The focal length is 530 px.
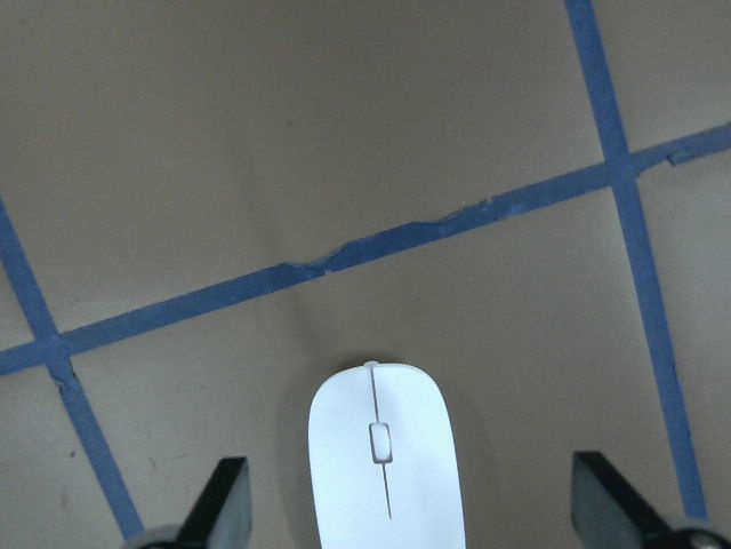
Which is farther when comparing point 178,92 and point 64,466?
point 64,466

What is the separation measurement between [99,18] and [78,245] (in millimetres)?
86

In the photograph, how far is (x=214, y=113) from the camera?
20.2 cm

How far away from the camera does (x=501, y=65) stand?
0.660ft

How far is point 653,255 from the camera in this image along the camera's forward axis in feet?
0.705

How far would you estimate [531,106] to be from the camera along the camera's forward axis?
0.669 ft

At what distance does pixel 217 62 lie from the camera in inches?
7.84

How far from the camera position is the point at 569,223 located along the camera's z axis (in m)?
0.212

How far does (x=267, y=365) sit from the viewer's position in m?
0.220

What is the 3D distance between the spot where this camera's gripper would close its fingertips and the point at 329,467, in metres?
0.055

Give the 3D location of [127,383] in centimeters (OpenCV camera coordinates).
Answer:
(-10.0, 4.5, 22.0)

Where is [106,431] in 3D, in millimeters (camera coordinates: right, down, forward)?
(-110, 66, 223)

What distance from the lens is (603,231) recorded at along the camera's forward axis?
0.698 feet

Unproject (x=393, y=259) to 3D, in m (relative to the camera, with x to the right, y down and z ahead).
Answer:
(0.010, -0.006, 0.213)

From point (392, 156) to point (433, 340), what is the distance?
0.076 metres

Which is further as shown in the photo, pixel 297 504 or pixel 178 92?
pixel 297 504

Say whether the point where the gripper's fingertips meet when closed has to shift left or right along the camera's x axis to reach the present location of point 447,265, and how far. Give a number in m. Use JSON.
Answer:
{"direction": "right", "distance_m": 0.020}

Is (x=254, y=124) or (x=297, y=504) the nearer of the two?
(x=254, y=124)

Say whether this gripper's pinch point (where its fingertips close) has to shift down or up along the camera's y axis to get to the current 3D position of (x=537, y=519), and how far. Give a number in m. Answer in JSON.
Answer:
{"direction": "down", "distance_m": 0.051}

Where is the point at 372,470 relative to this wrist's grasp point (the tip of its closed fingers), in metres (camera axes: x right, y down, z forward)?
(-0.010, 0.018, 0.045)

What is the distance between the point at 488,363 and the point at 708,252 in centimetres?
10.0

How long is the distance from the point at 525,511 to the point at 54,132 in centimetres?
24.9

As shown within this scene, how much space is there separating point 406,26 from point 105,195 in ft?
0.432

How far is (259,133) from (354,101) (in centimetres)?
3.8

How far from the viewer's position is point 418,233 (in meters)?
0.212
